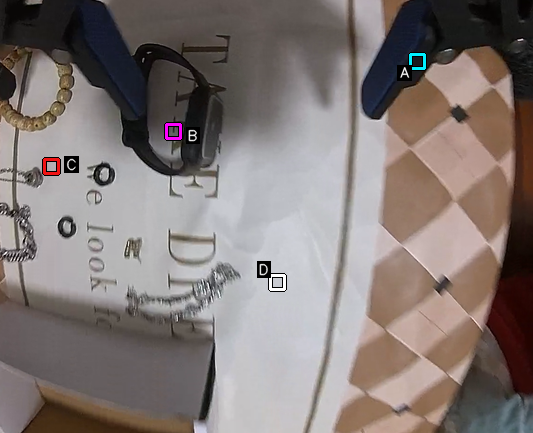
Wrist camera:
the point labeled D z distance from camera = 6.5 in
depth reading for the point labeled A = 2.7 in
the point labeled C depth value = 5.7 in
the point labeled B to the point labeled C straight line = 3.5 in
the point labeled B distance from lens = 5.8 in
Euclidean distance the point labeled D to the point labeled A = 5.3 in
